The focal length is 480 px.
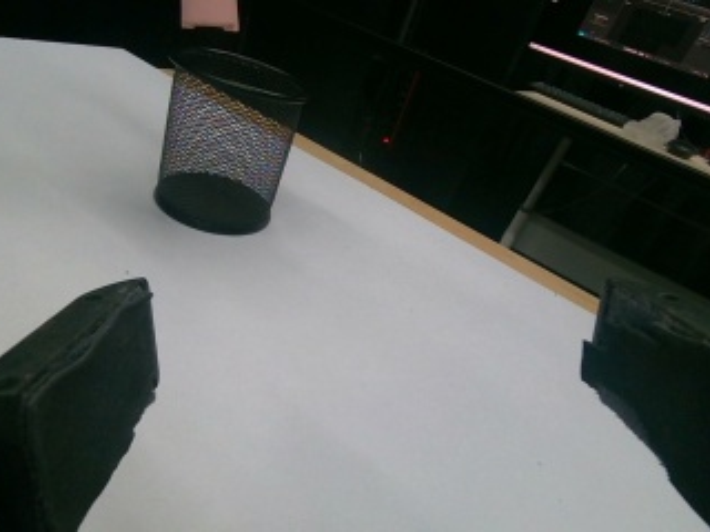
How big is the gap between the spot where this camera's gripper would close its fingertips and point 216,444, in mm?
111

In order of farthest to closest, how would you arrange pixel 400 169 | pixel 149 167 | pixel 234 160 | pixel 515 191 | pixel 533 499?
pixel 400 169 > pixel 515 191 > pixel 149 167 > pixel 234 160 > pixel 533 499

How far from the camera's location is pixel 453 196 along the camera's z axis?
1802mm

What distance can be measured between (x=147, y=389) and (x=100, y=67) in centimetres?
56.1

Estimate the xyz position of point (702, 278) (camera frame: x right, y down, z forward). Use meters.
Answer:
(1.093, 0.038, 1.566)

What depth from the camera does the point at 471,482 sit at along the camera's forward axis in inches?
8.44

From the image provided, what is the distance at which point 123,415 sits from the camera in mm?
74

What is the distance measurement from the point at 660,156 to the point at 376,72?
3.368ft

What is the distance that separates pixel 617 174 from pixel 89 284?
1.719 m

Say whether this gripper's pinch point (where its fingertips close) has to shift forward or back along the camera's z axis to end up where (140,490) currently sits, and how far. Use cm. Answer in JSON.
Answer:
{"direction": "forward", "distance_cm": 4.7}

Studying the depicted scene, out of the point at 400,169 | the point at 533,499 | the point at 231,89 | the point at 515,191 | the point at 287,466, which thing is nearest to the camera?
the point at 287,466

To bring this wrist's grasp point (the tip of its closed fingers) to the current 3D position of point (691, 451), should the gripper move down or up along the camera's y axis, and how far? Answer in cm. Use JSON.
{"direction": "down", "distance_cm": 2.0}

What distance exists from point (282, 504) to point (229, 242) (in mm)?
180

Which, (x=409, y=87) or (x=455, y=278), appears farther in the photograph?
(x=409, y=87)

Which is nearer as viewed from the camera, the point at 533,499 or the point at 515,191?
the point at 533,499

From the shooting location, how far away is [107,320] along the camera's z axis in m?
0.071

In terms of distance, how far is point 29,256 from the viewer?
9.24 inches

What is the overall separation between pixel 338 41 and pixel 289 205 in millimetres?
1439

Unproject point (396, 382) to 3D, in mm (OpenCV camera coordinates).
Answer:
(21, 60, 252)

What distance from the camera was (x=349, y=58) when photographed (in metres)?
1.671

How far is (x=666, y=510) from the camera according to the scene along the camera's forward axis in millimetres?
241

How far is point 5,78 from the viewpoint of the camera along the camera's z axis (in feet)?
1.337

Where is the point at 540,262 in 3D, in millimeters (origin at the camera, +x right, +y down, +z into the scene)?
(661, -13, 1759)

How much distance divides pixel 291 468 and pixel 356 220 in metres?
0.253

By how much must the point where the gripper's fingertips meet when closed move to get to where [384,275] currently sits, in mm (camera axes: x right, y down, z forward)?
(17, 0, 232)

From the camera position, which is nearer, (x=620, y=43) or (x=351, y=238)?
(x=351, y=238)

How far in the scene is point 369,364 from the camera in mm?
257
